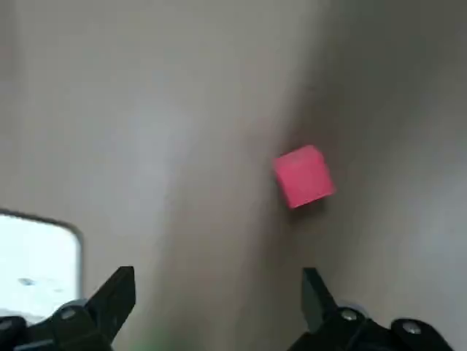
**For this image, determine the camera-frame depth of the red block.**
36.5 cm

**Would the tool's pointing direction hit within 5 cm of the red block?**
nope

